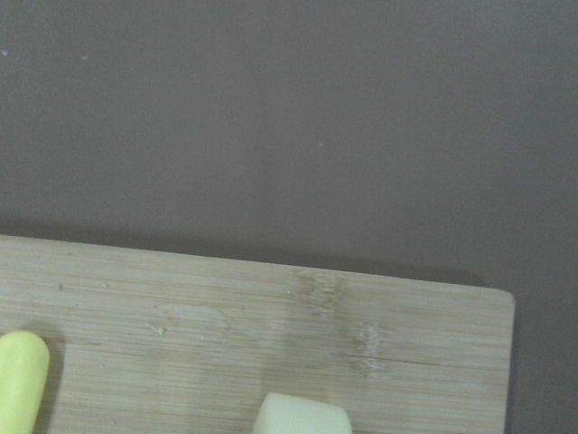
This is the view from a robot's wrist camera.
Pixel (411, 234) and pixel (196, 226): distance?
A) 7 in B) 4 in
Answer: B) 4 in
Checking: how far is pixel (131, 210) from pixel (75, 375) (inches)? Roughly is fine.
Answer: 3 in
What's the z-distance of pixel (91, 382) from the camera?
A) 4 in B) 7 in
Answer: B) 7 in
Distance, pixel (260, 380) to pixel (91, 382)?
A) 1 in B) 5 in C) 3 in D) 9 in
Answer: C) 3 in
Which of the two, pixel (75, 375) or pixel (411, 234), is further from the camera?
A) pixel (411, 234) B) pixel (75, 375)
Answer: A) pixel (411, 234)
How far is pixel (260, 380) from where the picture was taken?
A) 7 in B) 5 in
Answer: A) 7 in
